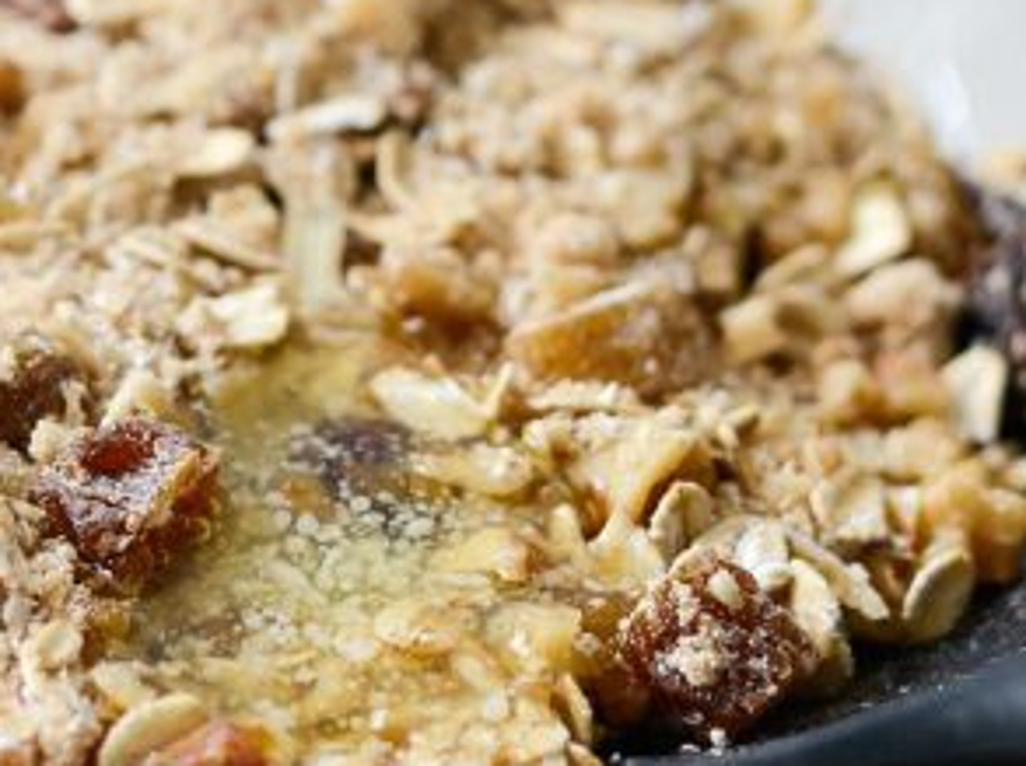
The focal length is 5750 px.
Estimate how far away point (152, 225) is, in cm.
51.4
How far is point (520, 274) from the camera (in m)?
0.51
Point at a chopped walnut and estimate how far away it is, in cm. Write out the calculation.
Position in the image: (705, 662)
Opposite edges: (593, 697), (796, 627)
Apparent size = sqrt((796 - 593)^2 + (697 - 627)^2) = 215 px
True size: about 1.8 cm
Depth = focal length * true size / apparent size = 5750 * 1.8 / 215 = 48.1 cm
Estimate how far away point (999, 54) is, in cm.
57.3
